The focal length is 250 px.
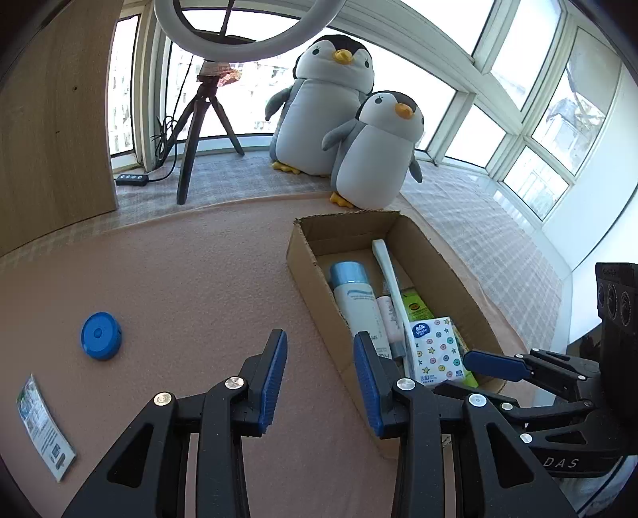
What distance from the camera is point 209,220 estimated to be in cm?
30.4

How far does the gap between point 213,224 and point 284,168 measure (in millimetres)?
200

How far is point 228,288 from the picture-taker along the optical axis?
251 mm

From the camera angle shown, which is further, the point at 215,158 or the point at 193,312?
the point at 215,158

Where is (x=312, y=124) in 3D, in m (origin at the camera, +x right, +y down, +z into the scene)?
(-0.014, -0.251, 0.365)

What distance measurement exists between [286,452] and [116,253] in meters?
0.29

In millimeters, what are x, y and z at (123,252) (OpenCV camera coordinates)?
(-247, -25, 234)

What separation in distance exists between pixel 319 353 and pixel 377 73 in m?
0.64

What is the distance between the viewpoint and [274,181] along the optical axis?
0.41 m

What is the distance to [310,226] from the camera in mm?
268

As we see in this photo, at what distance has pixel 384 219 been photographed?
31.8 centimetres

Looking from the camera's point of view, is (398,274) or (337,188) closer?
(398,274)

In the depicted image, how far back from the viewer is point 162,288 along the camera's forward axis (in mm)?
226

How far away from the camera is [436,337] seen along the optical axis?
8.99 inches

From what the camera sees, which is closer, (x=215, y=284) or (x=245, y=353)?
(x=245, y=353)

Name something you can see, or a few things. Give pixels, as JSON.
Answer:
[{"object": "sachet", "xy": [46, 426]}]

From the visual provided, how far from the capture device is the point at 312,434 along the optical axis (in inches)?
7.13

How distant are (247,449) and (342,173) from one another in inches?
14.86
